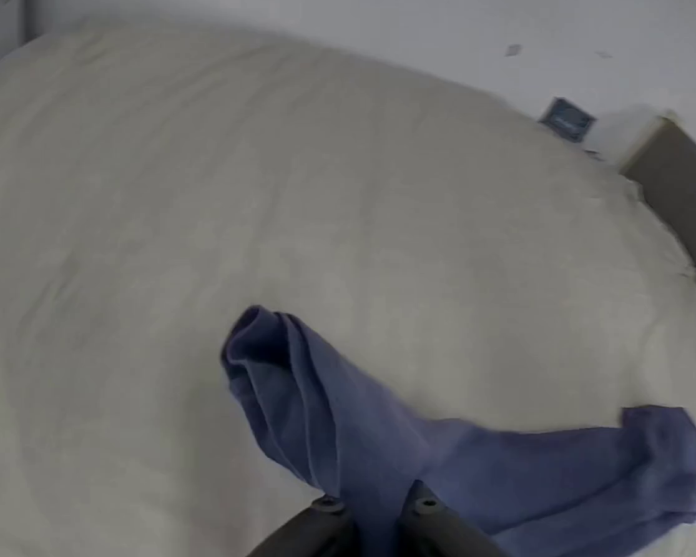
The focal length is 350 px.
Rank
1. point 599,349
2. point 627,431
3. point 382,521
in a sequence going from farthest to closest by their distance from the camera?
point 599,349, point 627,431, point 382,521

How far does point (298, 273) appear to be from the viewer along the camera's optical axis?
1.100 feet

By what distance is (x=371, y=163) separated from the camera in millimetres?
487

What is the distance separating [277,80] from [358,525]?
2.314 feet

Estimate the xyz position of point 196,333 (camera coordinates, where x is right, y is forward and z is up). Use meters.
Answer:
(-0.125, 0.271, -0.042)

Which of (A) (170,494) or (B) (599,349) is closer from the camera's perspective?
(A) (170,494)

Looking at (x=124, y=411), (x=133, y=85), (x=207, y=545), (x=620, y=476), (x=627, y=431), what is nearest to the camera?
(x=207, y=545)

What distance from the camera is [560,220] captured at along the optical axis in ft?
1.870

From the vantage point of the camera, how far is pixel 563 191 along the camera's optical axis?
65.9 cm

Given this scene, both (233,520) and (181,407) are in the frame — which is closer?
(233,520)

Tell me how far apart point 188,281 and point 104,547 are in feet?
0.738

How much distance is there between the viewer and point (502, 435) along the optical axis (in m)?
0.283

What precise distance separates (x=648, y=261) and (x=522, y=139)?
426 millimetres

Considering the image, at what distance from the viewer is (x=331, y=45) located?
91.5 centimetres

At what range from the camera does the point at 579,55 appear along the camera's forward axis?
814 mm

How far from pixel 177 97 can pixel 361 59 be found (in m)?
0.548

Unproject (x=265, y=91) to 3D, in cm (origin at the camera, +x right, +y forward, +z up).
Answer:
(-14.7, 56.1, 32.8)

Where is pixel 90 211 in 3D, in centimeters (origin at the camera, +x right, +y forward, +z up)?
(-27.6, 31.6, 8.0)

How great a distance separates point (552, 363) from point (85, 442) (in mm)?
465

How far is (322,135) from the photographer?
0.501 m

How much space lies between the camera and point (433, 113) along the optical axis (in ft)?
2.288

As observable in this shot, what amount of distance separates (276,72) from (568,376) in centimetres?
73.0

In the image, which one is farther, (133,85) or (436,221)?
(133,85)
